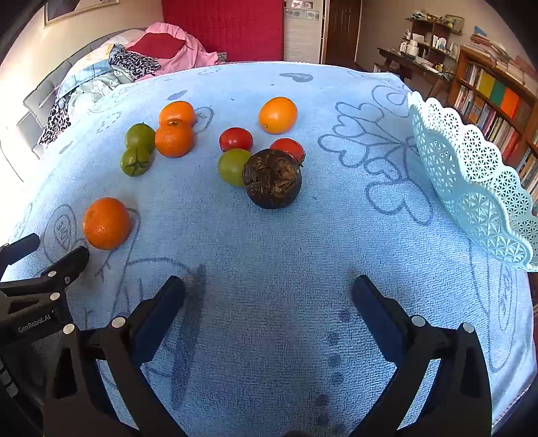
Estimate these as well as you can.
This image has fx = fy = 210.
Input: If the rough dark fruit at (x=271, y=175) and the orange at (x=105, y=223) got mixed up and traded places, where would the orange at (x=105, y=223) sit relative to the rough dark fruit at (x=271, y=175) afterward, right or left?
Output: right
Input: If the image is given a quarter turn clockwise, would the orange at (x=105, y=223) end up above or below the rough dark fruit at (x=271, y=175)?
Output: above
